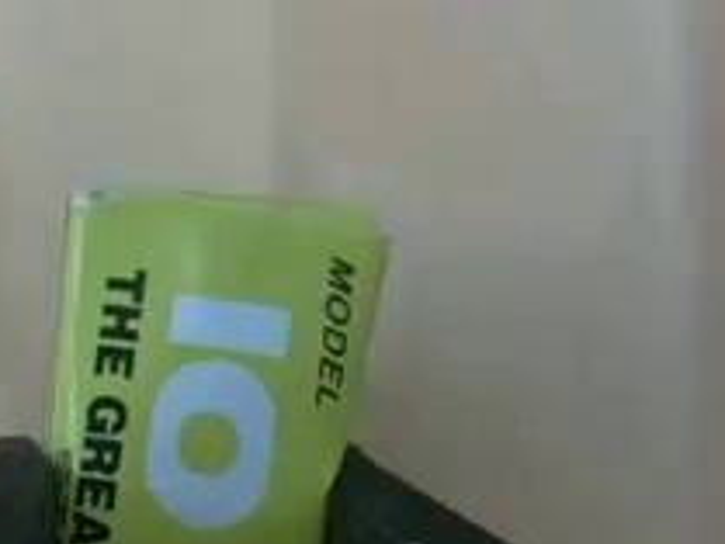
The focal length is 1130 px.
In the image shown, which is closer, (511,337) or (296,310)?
(296,310)

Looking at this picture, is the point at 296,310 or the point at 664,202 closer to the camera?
the point at 296,310

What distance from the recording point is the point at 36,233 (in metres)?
0.136

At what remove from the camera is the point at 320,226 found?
0.098 metres

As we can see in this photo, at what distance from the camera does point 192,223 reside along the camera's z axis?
0.095m

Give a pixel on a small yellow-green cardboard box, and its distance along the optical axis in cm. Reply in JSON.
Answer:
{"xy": [209, 483], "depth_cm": 9.3}

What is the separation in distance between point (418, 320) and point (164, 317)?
0.054 meters

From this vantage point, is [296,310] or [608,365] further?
[608,365]

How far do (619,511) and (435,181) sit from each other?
0.044 meters

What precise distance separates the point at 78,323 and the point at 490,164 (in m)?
0.068

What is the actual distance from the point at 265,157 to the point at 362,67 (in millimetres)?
17

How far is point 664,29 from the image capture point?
15.2 centimetres

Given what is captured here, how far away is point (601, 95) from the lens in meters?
0.150

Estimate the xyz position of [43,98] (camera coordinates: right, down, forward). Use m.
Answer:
(-0.040, -0.022, 0.138)

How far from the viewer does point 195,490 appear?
9.2 cm

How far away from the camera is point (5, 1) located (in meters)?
0.140

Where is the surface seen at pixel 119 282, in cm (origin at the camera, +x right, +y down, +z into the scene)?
(-2.0, 0.1, 9.3)

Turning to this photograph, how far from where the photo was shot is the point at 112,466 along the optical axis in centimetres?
9.1
